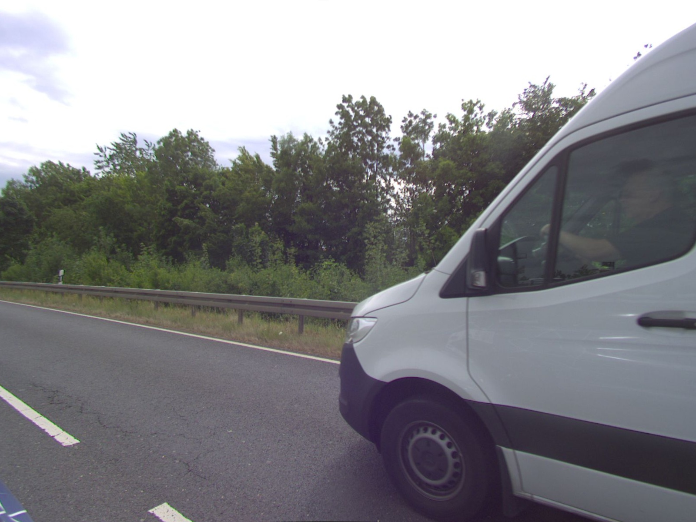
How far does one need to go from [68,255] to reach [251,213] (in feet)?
35.7

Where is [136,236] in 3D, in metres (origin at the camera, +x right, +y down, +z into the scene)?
(-14.90, -1.67, 29.54)

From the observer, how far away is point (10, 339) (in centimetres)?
851

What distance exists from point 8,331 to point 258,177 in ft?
60.0

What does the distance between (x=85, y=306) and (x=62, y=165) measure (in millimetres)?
37102

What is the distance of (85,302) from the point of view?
15.2 metres

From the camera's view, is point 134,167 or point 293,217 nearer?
point 293,217

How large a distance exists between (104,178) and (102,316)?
29.7m

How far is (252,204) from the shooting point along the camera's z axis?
2282 centimetres

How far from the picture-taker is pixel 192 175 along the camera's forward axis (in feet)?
89.7

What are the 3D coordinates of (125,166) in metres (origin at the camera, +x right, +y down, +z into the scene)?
(-18.12, -7.39, 34.11)

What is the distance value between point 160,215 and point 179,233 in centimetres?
208

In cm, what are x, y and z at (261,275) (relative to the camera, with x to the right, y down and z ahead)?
(-291, 46, 1419)

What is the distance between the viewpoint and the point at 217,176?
94.1ft

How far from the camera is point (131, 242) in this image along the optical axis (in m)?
31.2

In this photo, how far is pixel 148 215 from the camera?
32140mm

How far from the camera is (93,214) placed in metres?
29.2

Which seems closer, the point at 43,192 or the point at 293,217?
the point at 293,217

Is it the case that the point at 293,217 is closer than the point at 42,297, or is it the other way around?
the point at 42,297

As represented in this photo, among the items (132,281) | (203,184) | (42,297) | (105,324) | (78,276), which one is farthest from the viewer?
(203,184)

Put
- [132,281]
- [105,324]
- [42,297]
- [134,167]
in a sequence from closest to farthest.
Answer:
1. [105,324]
2. [42,297]
3. [132,281]
4. [134,167]

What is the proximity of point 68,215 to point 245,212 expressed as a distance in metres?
22.7

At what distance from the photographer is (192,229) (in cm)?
2408
